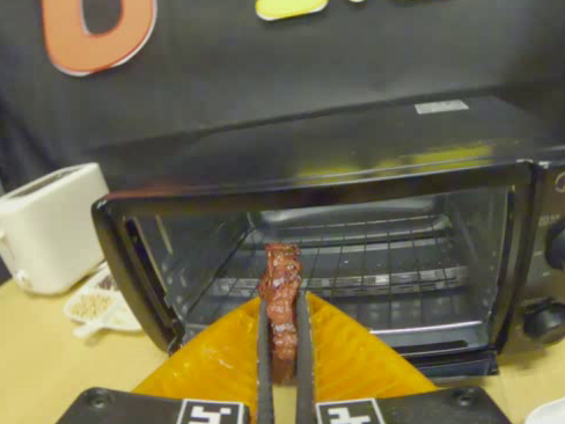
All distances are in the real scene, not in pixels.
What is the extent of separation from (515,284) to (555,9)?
1.771ft

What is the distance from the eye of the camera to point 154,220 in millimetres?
296

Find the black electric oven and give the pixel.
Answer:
(367,240)

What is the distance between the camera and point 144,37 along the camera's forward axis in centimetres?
53.0

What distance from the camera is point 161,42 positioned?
535mm

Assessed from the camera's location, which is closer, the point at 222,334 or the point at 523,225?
the point at 222,334

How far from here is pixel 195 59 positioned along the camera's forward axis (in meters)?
0.54

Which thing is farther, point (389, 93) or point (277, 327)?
point (389, 93)

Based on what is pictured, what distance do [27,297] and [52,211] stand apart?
0.653ft

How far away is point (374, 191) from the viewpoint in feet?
0.67

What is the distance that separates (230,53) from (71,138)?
351 millimetres

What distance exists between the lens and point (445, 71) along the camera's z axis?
494 mm

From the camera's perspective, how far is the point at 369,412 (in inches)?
2.81

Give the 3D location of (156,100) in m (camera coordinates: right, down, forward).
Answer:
(-0.213, -0.208, 0.576)

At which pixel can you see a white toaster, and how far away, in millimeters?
(43,226), 471 millimeters

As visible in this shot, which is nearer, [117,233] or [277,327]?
[277,327]

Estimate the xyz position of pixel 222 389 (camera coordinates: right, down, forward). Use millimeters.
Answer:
(-15, 54, 88)

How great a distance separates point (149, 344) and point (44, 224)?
0.27m

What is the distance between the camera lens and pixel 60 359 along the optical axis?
0.37 metres
